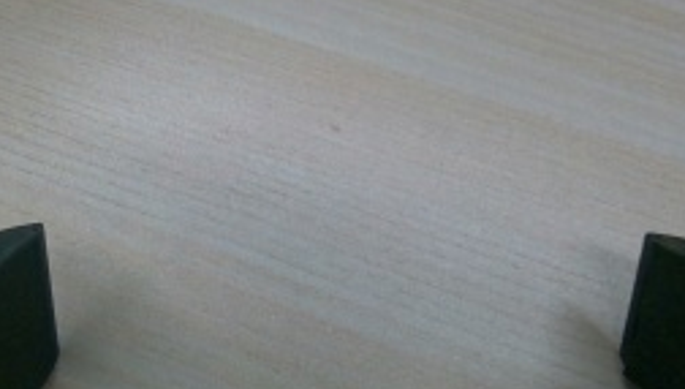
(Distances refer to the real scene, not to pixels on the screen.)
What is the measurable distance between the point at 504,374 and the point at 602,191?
0.054 m

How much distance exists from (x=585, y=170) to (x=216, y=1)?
0.112m

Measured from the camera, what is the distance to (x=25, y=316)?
79 millimetres

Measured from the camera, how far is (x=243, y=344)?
0.413ft

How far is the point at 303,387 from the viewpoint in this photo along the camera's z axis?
0.403 ft

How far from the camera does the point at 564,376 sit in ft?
0.422

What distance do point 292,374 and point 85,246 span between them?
57mm

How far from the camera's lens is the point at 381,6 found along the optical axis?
0.582ft

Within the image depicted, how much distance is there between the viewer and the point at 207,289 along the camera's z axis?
5.16 inches

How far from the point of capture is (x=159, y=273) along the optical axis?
0.132 m

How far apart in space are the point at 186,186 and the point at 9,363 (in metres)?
0.073

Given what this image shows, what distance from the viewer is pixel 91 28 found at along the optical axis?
0.538 ft

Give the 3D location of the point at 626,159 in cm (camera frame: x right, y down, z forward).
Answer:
(7.2, -0.9, 15.8)

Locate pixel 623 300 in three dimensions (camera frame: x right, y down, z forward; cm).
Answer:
(6.3, 2.4, 13.8)

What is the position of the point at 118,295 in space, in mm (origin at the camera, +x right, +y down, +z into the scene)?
(-51, 23, 128)

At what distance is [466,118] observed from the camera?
0.160m

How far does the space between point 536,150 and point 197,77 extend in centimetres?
9.2

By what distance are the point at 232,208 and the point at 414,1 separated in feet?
0.282
